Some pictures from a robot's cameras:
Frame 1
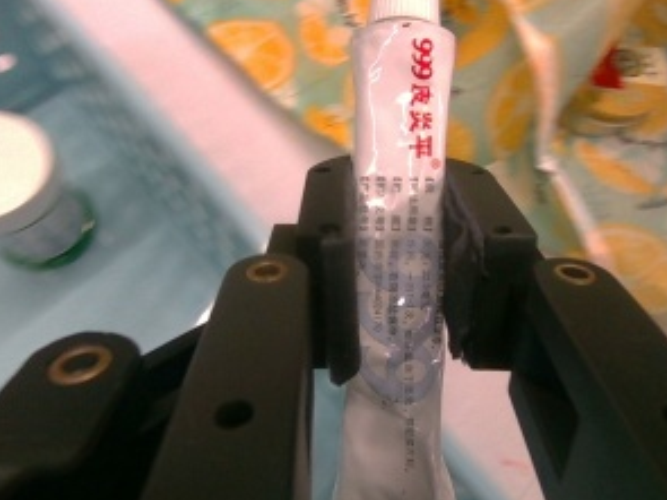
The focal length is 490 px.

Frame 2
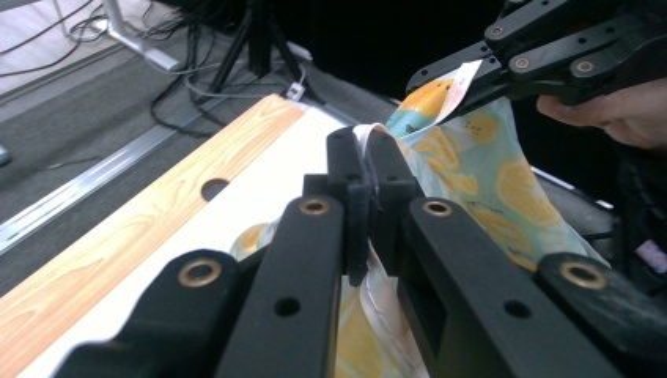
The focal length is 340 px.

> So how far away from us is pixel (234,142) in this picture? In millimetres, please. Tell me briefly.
It's 603 mm away.
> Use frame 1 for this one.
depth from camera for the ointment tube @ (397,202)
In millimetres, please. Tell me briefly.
Depth: 87 mm.
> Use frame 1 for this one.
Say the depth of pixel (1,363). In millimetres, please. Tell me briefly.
It's 198 mm away.
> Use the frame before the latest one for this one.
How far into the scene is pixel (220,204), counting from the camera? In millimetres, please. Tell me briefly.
I'd estimate 145 mm.
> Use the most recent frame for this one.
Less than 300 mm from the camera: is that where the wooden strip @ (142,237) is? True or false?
False
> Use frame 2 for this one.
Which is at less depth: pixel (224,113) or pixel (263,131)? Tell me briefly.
The nearer one is pixel (263,131).
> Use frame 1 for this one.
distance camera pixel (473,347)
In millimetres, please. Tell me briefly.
It's 87 mm away.
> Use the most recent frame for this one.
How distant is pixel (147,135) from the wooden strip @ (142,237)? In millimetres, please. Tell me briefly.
Just about 1024 mm.
